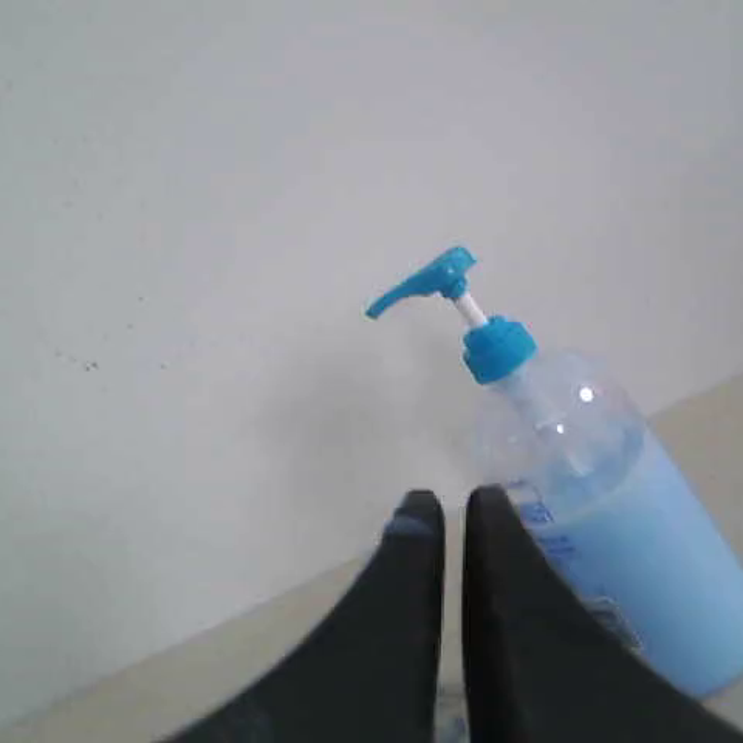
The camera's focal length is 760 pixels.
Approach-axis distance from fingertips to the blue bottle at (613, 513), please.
approx. 7.4 inches
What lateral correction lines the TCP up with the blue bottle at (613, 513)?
2.9 inches right
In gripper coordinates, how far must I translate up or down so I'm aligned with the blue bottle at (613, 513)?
4.7 inches down
